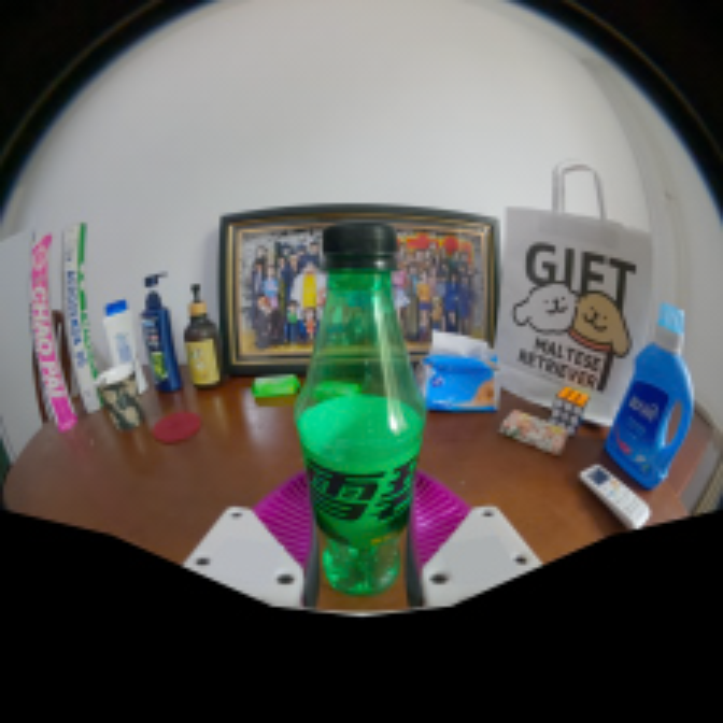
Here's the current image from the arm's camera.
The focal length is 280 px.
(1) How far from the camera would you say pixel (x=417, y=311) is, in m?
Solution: 0.577 meters.
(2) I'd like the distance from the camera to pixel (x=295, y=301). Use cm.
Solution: 55.7 centimeters.
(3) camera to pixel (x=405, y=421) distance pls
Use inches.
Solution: 4.0 inches.
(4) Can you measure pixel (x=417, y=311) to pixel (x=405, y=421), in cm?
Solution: 50.2 centimeters.
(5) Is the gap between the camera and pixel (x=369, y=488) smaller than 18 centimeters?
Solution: Yes.
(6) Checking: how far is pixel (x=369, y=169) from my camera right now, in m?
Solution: 0.533 meters.
